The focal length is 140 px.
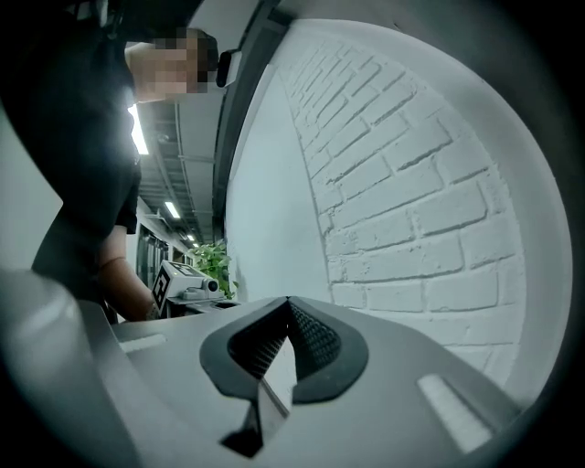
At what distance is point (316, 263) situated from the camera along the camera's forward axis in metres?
0.382

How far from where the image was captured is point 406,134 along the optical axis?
170mm

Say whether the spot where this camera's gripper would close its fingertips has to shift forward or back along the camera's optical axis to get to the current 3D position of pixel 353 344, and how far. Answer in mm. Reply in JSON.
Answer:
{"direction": "back", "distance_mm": 58}

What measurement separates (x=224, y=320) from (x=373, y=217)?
0.273 metres

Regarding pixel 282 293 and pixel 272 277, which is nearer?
pixel 282 293

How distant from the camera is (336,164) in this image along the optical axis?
0.318 metres

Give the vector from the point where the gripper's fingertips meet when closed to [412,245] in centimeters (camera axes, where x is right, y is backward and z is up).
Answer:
(19.8, -7.3, 2.8)

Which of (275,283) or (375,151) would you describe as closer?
(375,151)

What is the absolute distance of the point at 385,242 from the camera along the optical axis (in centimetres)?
22.1

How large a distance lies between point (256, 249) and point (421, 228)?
829mm

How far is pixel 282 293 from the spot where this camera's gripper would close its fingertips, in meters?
0.503

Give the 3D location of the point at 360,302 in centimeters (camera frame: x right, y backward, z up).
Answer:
(14.3, -25.5, -15.2)

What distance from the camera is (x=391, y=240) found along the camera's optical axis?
8.32 inches

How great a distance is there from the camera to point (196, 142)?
1.931m

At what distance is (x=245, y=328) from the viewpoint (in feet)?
0.202

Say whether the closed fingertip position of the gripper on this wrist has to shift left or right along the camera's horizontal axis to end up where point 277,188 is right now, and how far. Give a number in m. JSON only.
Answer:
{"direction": "left", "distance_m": 0.064}

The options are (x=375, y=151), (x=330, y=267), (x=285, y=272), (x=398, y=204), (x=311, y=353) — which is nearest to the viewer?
(x=311, y=353)

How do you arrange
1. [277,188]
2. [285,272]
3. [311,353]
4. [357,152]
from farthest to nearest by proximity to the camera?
[277,188], [285,272], [357,152], [311,353]

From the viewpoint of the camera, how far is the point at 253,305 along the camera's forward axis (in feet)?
0.288

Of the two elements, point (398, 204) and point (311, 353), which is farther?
point (398, 204)

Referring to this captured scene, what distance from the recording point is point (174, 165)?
2346 millimetres

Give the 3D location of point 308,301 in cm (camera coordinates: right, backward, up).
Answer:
(1.2, -9.5, -5.3)

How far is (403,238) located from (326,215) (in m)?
0.193

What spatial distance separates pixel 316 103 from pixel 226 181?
289.5 cm

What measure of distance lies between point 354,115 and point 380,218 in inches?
9.92

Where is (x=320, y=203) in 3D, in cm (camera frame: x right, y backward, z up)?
(7.6, -37.4, 7.4)
